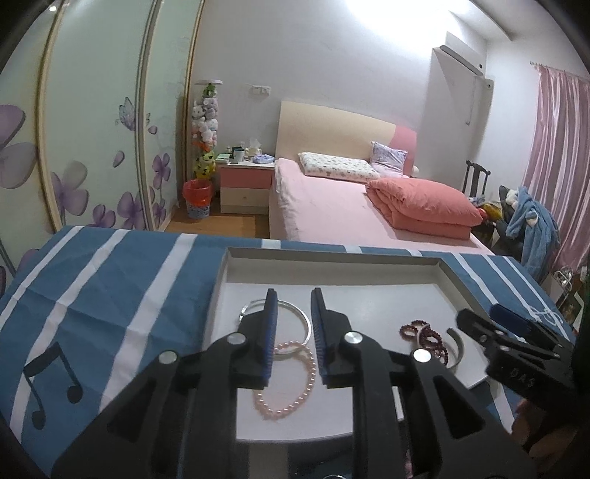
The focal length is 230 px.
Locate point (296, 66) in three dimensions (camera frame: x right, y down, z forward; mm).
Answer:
(22, -1598, 1637)

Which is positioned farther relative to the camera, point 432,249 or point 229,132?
point 229,132

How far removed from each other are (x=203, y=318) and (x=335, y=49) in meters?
2.376

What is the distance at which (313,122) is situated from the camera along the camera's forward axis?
1892mm

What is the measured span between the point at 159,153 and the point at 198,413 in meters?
1.761

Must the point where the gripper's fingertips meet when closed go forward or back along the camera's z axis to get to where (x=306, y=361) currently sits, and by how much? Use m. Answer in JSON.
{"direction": "forward", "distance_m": 0.052}

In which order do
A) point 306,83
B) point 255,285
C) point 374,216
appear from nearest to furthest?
point 255,285 < point 374,216 < point 306,83

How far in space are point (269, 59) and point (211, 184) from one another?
128.5cm

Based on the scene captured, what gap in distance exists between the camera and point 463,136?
2102 mm

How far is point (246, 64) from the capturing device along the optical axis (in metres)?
1.566

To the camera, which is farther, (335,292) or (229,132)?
(229,132)

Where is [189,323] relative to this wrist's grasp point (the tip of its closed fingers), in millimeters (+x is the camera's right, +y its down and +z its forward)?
(-105, 49, 68)

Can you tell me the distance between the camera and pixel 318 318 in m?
0.097

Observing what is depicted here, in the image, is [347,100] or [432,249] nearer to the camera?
[432,249]

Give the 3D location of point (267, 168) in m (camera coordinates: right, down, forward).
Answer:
(-0.222, -0.592, 1.787)

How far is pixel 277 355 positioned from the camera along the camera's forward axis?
0.185 metres

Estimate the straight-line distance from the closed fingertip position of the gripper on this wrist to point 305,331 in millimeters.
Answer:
101

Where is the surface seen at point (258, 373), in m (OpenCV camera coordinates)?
(-0.012, 0.045, 0.066)

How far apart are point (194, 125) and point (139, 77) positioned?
0.821 m

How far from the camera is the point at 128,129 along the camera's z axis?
2.963ft

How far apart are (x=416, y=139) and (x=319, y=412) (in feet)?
8.597

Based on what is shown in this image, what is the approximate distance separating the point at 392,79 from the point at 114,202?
2589 millimetres

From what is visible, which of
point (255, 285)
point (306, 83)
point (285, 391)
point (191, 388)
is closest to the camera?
point (191, 388)

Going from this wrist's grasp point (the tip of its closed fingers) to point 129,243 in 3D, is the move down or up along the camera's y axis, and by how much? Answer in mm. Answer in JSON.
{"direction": "up", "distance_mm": 31}

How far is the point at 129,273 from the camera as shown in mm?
235

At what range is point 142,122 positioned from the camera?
3.253ft

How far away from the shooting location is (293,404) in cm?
14.5
